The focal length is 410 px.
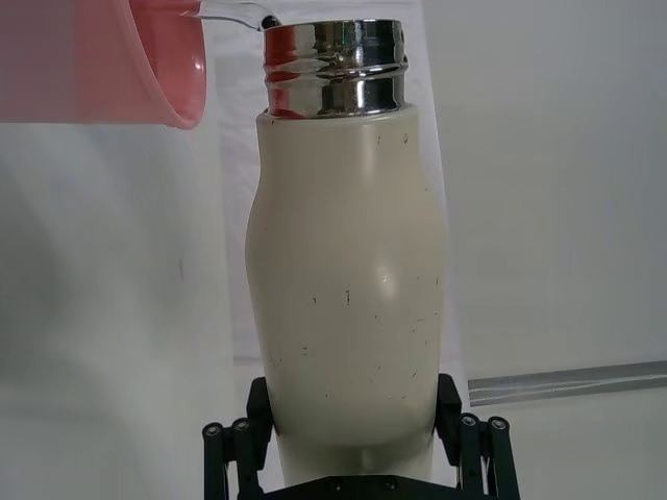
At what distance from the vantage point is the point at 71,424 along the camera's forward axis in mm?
182

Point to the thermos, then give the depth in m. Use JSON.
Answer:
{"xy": [351, 302], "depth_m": 0.120}

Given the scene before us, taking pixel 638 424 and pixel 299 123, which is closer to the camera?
pixel 299 123

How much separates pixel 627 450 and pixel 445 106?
0.742 metres

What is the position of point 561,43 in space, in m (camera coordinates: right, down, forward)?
(0.393, -0.374, 0.712)

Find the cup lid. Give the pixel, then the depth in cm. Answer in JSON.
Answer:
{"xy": [99, 61], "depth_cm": 8.9}

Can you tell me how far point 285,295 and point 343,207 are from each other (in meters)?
0.033

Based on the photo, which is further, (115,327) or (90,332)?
(115,327)

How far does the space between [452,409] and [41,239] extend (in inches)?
7.24

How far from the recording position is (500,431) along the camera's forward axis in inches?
5.68

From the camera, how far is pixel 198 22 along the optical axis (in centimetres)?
13.7

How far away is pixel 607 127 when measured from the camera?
73.6 cm

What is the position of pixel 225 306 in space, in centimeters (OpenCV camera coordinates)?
(-13.2, 6.0, 48.7)

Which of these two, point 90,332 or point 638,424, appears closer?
point 90,332

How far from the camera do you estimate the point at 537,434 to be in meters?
0.782

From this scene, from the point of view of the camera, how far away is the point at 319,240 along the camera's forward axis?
115 mm

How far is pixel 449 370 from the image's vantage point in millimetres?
559

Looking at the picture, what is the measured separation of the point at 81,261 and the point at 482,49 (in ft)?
2.393

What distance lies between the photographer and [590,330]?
78.1 centimetres
